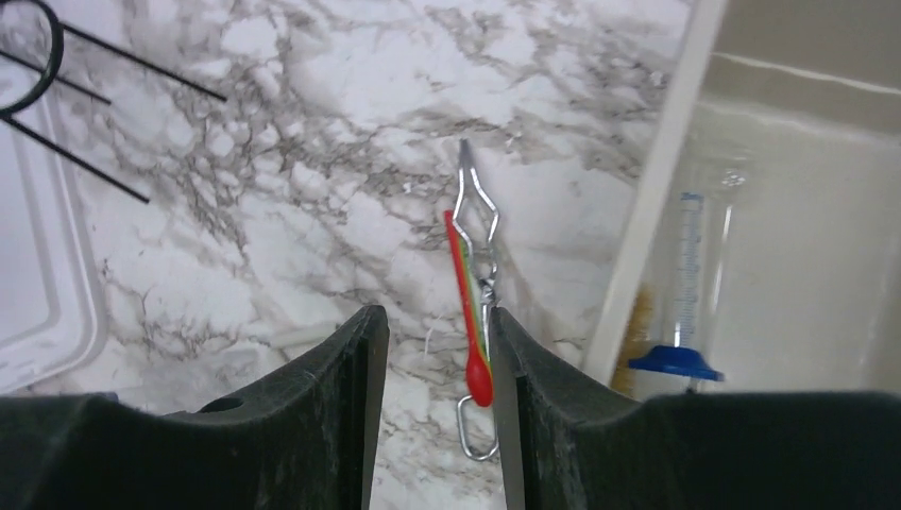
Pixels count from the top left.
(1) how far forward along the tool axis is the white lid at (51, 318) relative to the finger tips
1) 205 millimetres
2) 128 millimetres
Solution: 2
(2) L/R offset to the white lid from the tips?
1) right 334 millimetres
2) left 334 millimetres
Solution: 2
